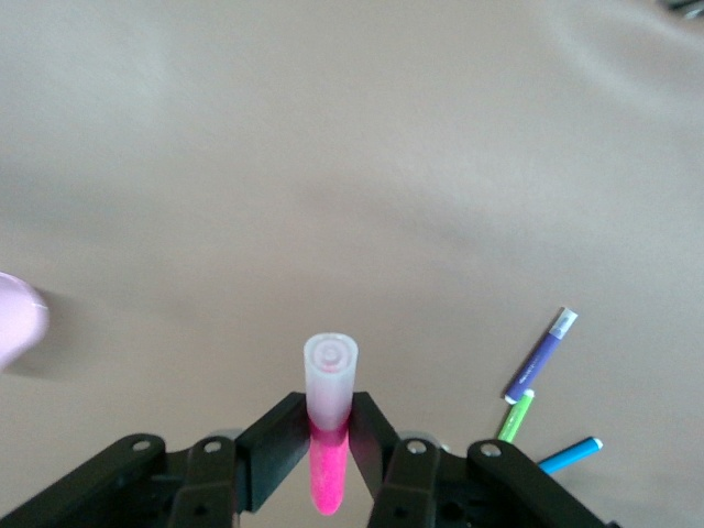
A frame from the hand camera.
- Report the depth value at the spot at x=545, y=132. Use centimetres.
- Approx. 42 centimeters
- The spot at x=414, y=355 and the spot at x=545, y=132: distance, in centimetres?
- Approx. 27 centimeters
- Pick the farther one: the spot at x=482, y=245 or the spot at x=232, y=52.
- The spot at x=482, y=245
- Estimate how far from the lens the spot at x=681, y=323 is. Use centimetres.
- Approx. 53 centimeters
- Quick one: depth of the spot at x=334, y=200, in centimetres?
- Approx. 41 centimeters
